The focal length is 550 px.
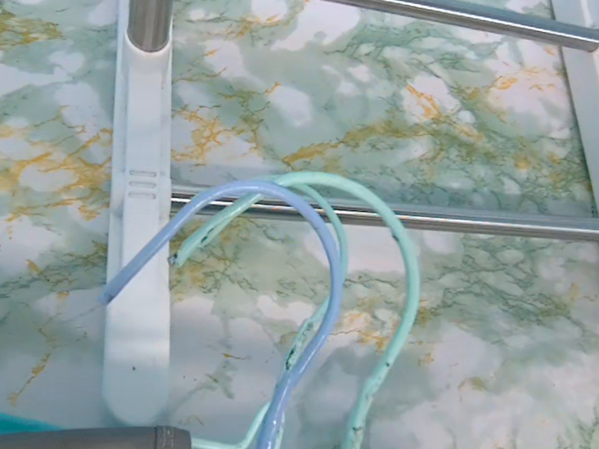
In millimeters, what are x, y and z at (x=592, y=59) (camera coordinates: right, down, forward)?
(240, -125, 508)

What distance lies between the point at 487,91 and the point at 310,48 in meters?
0.154

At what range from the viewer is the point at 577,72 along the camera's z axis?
0.518 m

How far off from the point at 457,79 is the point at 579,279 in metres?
0.174

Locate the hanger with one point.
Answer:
(340,268)

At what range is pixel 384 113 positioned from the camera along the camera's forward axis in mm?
432

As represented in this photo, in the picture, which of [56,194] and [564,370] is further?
[564,370]

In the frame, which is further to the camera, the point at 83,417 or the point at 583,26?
the point at 583,26

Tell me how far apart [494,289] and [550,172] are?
119 mm

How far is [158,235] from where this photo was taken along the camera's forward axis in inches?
11.23

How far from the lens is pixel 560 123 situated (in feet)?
1.642

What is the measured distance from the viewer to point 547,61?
0.523m

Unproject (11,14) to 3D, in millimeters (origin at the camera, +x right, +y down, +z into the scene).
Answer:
(-183, -123, 341)

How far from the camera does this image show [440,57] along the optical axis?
0.474 metres

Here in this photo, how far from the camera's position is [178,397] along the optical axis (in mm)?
301

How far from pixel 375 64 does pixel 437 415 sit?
0.247 m

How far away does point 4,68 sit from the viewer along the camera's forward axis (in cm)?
32.8
